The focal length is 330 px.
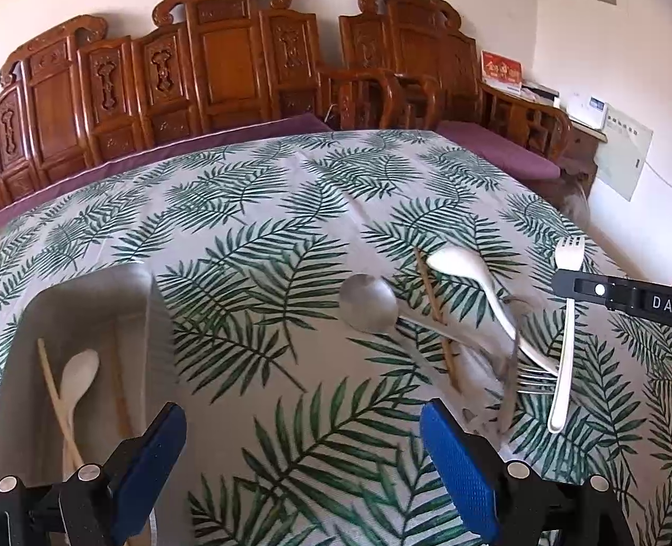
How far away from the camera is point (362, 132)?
62.8 centimetres

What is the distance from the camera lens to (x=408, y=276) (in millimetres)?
281

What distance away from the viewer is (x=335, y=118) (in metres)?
1.035

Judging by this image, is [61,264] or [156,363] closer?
[156,363]

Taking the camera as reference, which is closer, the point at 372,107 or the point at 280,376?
the point at 280,376

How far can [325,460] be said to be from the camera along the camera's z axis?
6.19 inches

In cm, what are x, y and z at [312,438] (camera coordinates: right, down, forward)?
(-1.2, 9.3, 16.7)

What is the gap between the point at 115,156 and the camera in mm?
949

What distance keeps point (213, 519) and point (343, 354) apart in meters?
0.134

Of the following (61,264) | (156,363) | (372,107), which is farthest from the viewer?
(372,107)

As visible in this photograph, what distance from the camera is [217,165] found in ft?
1.570

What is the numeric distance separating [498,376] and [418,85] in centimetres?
81.1

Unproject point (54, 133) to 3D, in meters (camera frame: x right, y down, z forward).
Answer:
(-1.030, -0.592, 0.800)

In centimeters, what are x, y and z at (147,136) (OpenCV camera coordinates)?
(-66.4, -52.5, 96.9)

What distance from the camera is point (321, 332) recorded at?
0.228 metres

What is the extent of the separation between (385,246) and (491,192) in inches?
10.02

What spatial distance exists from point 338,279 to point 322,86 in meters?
1.068

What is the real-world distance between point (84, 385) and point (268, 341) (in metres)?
0.139

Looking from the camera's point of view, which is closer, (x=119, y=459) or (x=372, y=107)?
(x=119, y=459)

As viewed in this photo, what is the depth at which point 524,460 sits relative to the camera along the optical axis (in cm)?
15.5

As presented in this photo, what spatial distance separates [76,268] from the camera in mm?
282

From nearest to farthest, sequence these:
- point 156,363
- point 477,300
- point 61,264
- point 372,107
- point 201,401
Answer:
point 156,363, point 201,401, point 477,300, point 61,264, point 372,107

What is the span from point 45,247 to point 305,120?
37.83 inches
